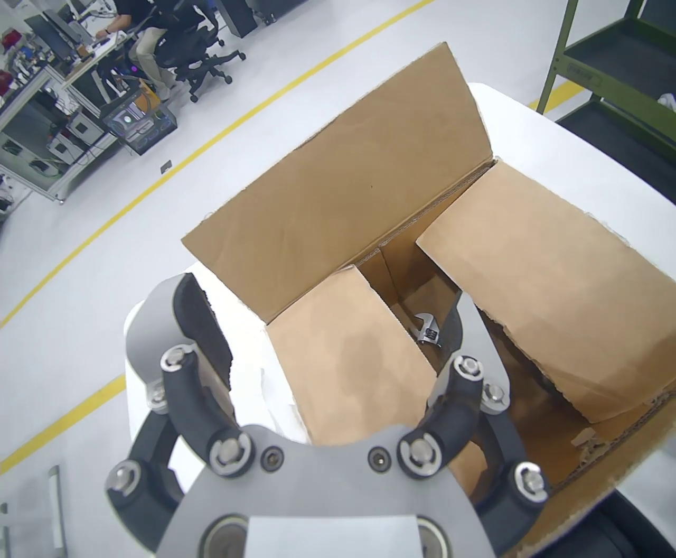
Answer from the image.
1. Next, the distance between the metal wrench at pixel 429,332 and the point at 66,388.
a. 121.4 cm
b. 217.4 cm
b.
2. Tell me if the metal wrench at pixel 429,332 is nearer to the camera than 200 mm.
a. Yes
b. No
b.
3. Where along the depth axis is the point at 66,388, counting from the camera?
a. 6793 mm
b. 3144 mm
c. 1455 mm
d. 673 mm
c.
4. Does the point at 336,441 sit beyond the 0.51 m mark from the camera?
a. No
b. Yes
a.
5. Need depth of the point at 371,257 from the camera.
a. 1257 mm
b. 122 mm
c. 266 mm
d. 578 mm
c.
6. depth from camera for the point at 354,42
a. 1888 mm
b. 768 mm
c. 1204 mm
a.
